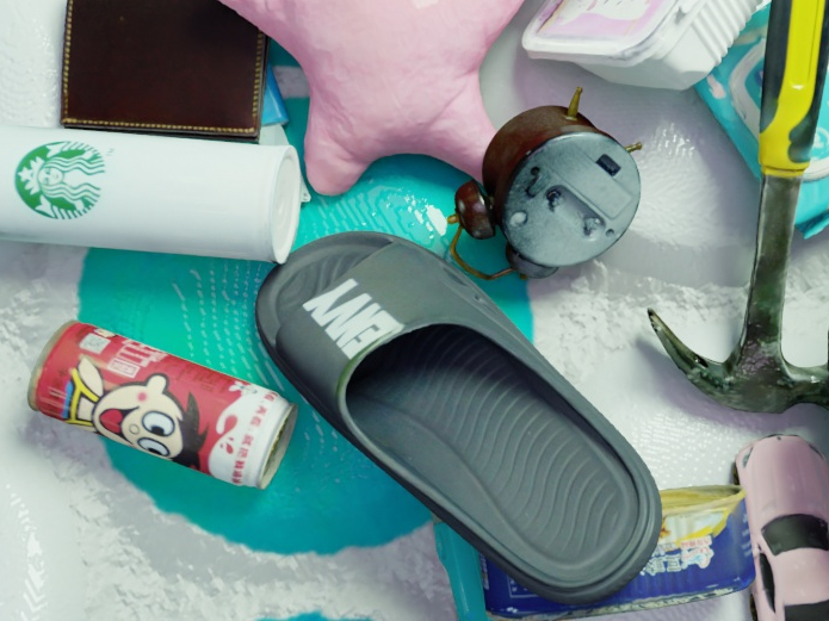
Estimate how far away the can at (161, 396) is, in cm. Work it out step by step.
Edges: (39, 360), (285, 449)
Actual span ~ 14.3 cm
Span in pixels = sqrt((285 - 39)**2 + (449 - 360)**2) = 262 px
Focal length ~ 1090 px
Depth = focal length * actual span / span in pixels = 1090 * 14.3 / 262 = 59.5 cm
